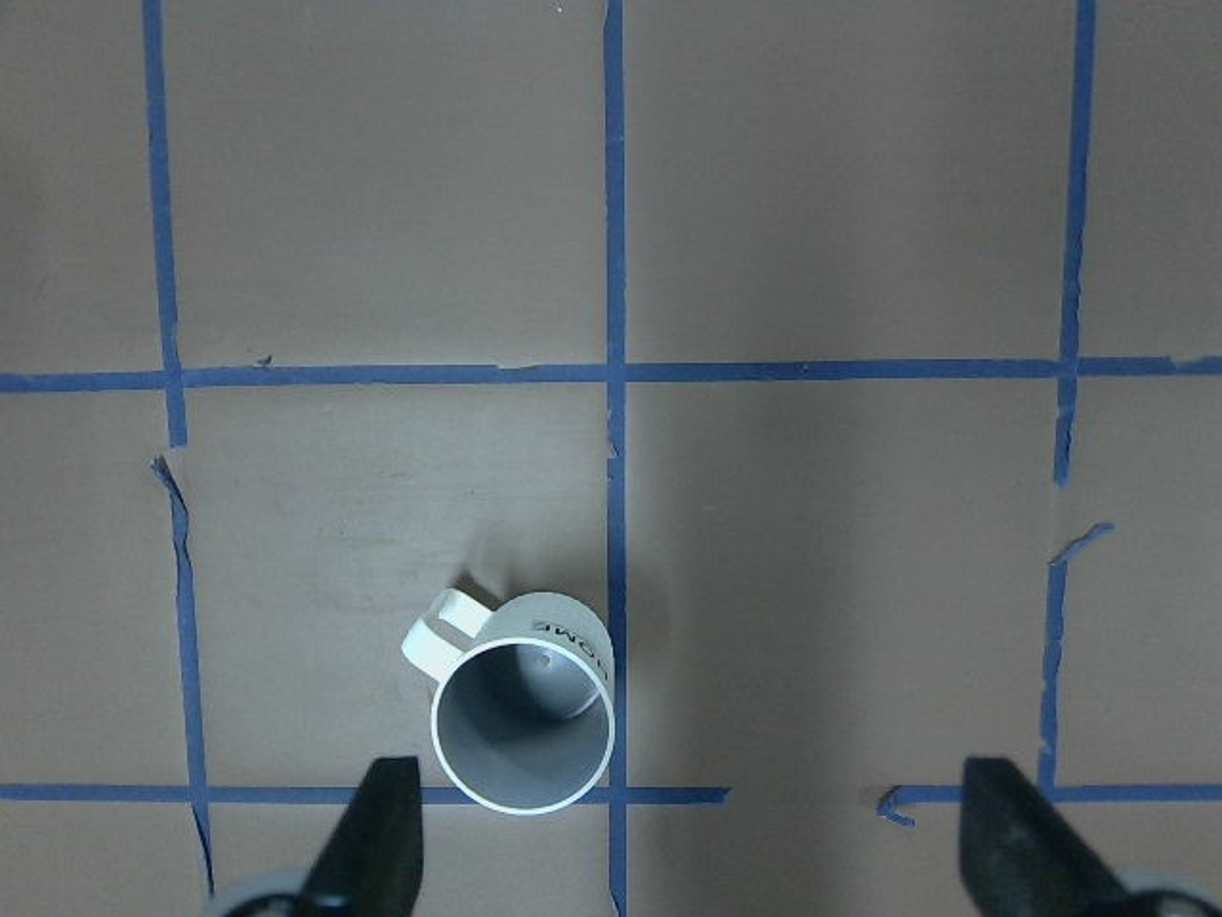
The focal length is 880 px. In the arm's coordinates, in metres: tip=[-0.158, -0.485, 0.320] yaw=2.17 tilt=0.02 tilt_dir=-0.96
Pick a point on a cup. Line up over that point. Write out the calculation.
Cup: pixel (524, 707)
Spot straight below the gripper: (652, 504)
Gap right in the image ≈ -0.073 m
Gap up in the image ≈ -0.115 m
Image right, in the arm's axes = (cos(yaw), sin(yaw)) = (cos(2.17), sin(2.17)) = (-0.564, 0.826)
Image up, in the arm's axes = (-sin(yaw), cos(yaw)) = (-0.826, -0.564)
Move = gap right · image right + gap up · image up = -0.073 · (-0.564, 0.826) + (-0.115) · (-0.826, -0.564) = (0.136, 0.005) m
Goal = tip + move = (-0.158, -0.485) + (0.136, 0.005) = (-0.022, -0.480) m
Distance to move = √(0.136² + 0.005²) = 0.136 m
Lined up before moving (within 0.02 m)? 0.136 ≥ 0.02, so no
